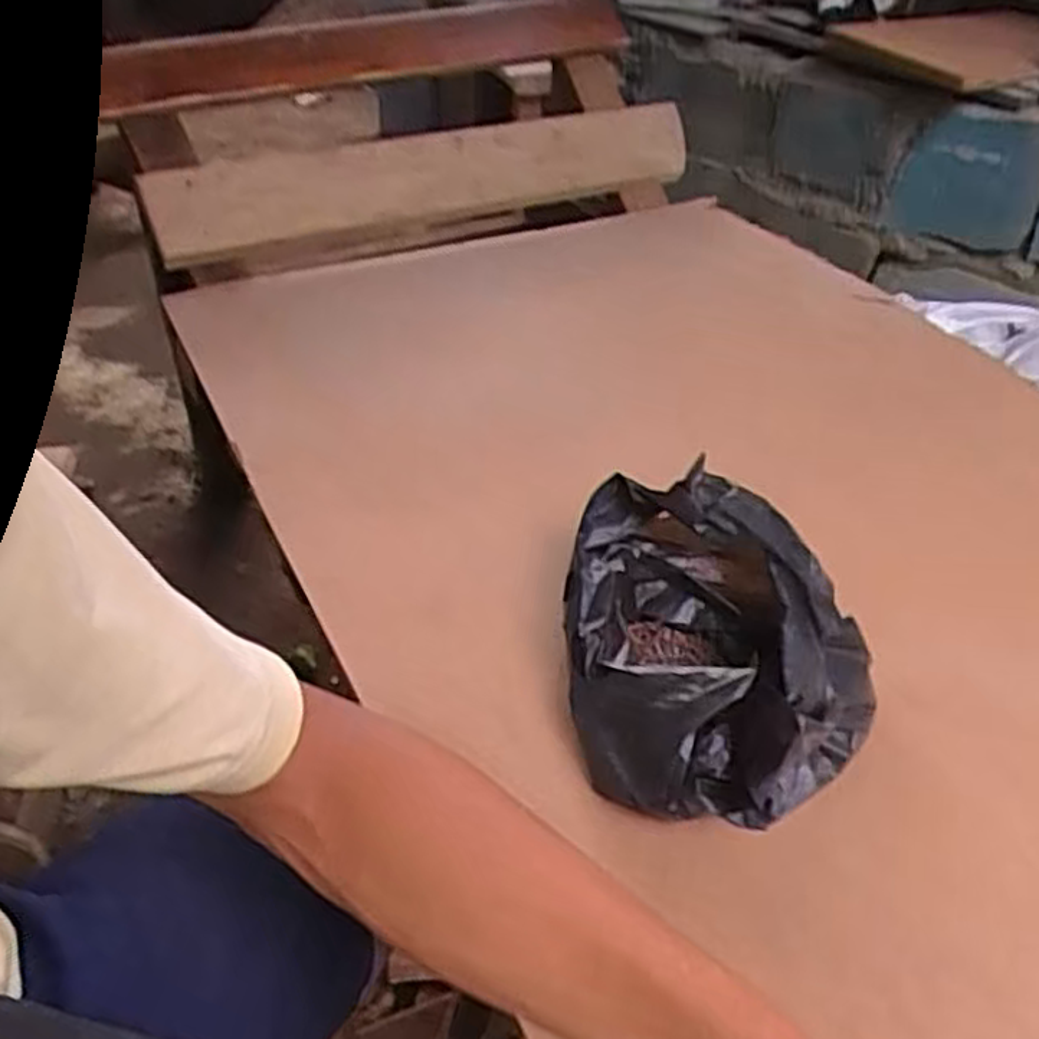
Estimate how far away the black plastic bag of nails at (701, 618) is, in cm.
55.5
